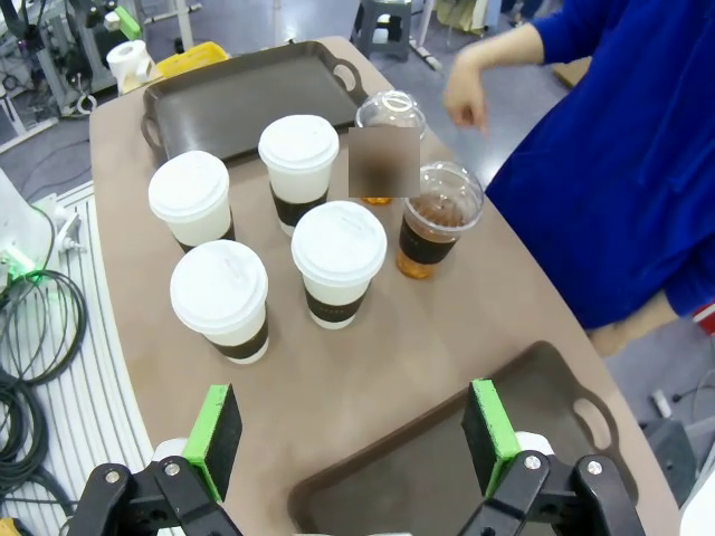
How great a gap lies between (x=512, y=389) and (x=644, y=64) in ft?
1.514

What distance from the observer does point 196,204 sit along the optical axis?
0.379 m

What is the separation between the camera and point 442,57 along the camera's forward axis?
238.2 centimetres

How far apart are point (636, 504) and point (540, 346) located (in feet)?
0.910

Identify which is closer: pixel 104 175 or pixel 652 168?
pixel 652 168

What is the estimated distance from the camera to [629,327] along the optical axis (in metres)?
0.605

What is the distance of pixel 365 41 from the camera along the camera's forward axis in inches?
83.77

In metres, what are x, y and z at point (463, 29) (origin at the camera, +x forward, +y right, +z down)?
(2.612, 0.799, -1.899)

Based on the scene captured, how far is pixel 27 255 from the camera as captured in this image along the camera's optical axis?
60.0cm

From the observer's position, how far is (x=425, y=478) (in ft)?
1.397

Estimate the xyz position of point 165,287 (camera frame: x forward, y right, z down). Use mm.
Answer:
(508, -260, 12)

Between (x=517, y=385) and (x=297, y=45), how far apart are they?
2.525 ft

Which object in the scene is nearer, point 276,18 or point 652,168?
point 652,168

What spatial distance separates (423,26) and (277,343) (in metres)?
2.492

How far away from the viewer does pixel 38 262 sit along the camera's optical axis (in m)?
0.624

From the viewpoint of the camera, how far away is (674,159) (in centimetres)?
38.6

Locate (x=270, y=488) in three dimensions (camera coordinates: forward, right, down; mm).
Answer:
(408, -98, 236)

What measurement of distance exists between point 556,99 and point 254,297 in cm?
270.9

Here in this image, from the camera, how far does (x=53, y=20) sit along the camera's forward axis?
146.3 cm

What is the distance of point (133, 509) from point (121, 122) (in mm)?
783

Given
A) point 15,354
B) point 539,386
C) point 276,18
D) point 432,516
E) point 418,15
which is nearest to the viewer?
point 432,516

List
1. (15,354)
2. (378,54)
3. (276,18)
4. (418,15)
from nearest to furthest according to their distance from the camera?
(15,354)
(276,18)
(378,54)
(418,15)

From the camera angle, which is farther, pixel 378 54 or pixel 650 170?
pixel 378 54
